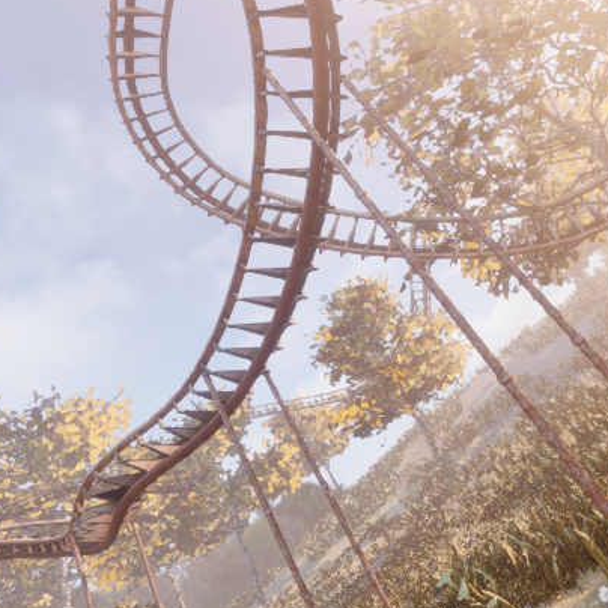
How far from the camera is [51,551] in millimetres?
21946

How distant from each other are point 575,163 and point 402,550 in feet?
77.4

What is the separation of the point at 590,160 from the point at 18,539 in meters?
28.6

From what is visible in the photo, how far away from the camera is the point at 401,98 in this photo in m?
18.7

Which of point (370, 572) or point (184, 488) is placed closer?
point (370, 572)

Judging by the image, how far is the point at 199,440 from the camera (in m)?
14.7

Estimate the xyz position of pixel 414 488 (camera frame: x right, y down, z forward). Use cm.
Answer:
(1010, 1632, 4328)

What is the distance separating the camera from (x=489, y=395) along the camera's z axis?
172ft

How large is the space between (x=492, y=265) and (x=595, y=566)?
11097 millimetres

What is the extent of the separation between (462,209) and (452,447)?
3756 cm

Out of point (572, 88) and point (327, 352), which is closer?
point (572, 88)

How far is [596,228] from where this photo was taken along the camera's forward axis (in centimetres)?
1591

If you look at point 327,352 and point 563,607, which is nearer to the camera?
point 563,607

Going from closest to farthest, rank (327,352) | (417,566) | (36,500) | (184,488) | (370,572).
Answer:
(370,572) → (417,566) → (327,352) → (184,488) → (36,500)

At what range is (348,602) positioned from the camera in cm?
2690

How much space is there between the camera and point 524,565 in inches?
485

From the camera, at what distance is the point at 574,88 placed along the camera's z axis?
44.9ft

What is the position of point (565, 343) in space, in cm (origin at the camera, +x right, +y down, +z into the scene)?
(2620, 389, 4635)

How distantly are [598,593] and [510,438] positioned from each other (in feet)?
84.7

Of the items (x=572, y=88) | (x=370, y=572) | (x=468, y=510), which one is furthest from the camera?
(x=468, y=510)

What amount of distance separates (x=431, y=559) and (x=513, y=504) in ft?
17.1

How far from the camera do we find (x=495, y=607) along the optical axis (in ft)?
37.2

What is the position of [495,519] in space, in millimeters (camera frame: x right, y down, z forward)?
(8923, 9862, 22068)
